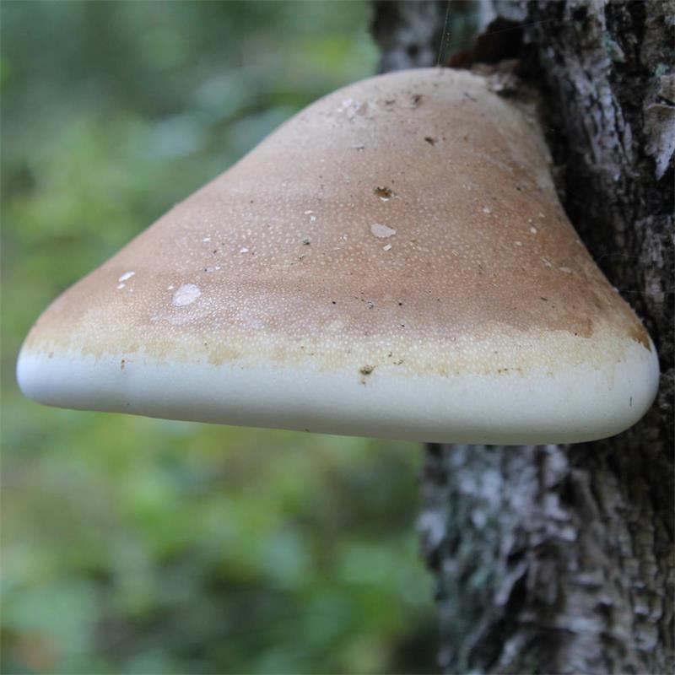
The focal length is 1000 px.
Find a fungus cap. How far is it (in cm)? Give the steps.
Position in the image: (362, 287)
Edge pixels: (33, 327), (600, 272)
Size in the image = √((600 − 33)² + (327 − 272)²) = 570 px
Real size ≈ 12.3 cm
Distance from the camera = focal length × real size ÷ size in the image = 1000 × 12.3 ÷ 570 = 21.6 cm
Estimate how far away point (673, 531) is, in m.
0.280
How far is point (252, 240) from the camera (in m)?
0.224
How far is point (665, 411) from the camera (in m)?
0.262
